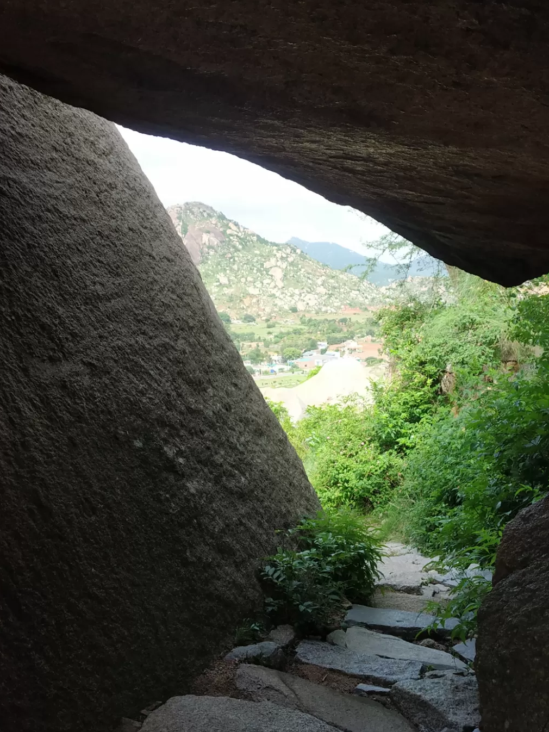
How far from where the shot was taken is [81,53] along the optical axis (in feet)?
6.30

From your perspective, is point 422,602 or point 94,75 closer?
point 94,75

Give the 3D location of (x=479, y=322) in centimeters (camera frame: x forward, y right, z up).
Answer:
(1027, 289, 61)

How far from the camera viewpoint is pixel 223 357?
207 inches

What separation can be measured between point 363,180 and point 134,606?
2.32 m

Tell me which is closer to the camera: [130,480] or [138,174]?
[130,480]

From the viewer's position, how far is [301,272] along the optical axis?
1755cm

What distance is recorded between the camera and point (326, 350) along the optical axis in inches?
607

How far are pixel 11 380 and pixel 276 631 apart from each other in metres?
2.23

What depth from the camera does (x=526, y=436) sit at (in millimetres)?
4688

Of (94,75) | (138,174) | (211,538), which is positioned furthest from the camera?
(138,174)

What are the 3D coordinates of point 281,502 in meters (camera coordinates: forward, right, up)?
(5.30, 0.05, -0.96)

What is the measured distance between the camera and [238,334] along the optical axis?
1509 cm

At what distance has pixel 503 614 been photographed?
6.87ft

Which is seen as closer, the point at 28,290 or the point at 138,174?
the point at 28,290

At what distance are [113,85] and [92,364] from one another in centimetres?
204

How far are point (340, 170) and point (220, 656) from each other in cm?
279

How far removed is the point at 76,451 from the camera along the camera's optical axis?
3608mm

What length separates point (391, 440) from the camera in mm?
10743

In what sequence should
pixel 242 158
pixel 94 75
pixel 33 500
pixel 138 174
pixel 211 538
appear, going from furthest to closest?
1. pixel 138 174
2. pixel 211 538
3. pixel 33 500
4. pixel 242 158
5. pixel 94 75

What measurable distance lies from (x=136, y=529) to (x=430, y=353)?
762 cm

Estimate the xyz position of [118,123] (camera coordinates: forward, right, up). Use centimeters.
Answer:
(241, -51, 80)

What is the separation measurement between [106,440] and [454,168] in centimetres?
226
